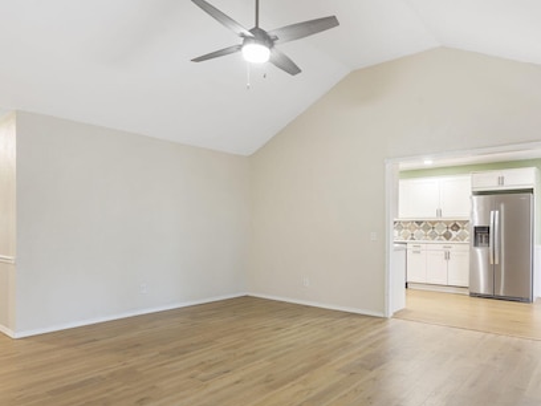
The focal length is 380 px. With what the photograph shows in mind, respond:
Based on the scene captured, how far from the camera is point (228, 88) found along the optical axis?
5189 millimetres

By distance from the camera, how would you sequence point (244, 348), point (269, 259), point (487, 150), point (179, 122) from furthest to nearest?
point (269, 259)
point (179, 122)
point (487, 150)
point (244, 348)

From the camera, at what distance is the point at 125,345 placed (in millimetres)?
3919

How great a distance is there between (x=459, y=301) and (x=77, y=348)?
18.5ft

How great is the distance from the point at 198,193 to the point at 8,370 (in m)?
3.56

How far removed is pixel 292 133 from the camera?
639 centimetres

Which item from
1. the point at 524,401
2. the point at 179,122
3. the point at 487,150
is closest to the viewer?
the point at 524,401

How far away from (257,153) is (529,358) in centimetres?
498

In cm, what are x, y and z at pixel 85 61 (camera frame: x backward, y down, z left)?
(-403, -142, 188)

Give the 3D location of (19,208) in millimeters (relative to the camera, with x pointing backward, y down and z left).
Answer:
(-4323, 81, 2806)

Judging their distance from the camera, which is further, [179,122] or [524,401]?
[179,122]

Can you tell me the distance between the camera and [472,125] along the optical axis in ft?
15.2

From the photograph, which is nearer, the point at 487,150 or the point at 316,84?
the point at 487,150

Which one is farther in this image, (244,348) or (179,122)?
(179,122)

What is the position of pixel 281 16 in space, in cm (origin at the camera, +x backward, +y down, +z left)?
(-419, -195, -12)

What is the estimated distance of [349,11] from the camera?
4.00 metres

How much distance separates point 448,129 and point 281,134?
269cm

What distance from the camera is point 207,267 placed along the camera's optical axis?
6291 mm

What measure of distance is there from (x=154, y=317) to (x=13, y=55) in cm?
336

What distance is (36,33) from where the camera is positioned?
11.6ft

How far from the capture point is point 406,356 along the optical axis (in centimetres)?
357

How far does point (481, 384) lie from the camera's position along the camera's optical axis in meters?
2.91

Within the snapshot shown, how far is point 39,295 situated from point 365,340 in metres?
3.75
